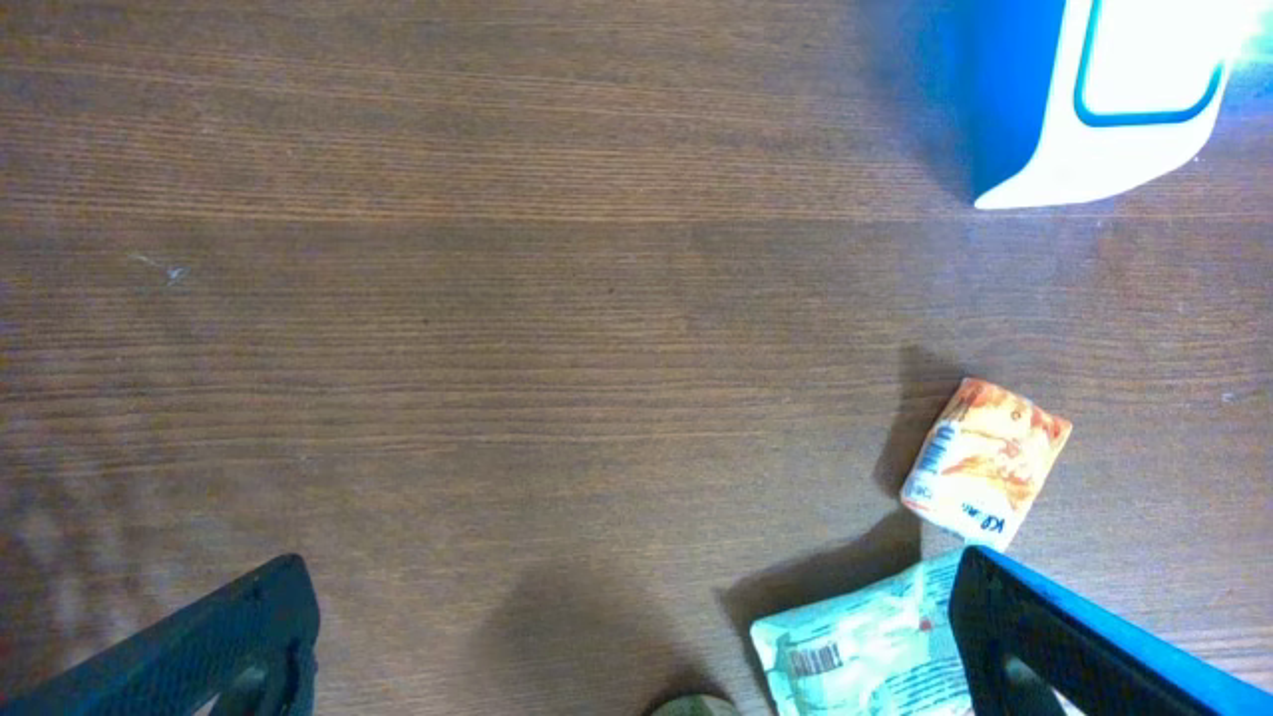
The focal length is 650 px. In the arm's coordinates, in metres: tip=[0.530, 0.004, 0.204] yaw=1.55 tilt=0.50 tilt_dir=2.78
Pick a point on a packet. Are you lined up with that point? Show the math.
Packet: at (997, 440)
Spot straight below the gripper: (555, 435)
Offset right in the image: about 0.217 m
Offset up in the image: about -0.003 m
Image right, in the arm's axes = (cos(yaw), sin(yaw)) = (cos(1.55), sin(1.55)) = (0.021, 1.000)
Image up, in the arm's axes = (-sin(yaw), cos(yaw)) = (-1.000, 0.021)
Move = offset right * image right + offset up * image up = 0.217 * (0.021, 1.000) + (-0.003) * (-1.000, 0.021) = (0.008, 0.217) m
Goal = tip + move = (0.530, 0.004) + (0.008, 0.217) = (0.538, 0.221) m
Length of the move = sqrt(0.008^2 + 0.217^2) = 0.217 m
Lined up (within 0.02 m)? 0.217 >= 0.02, so no
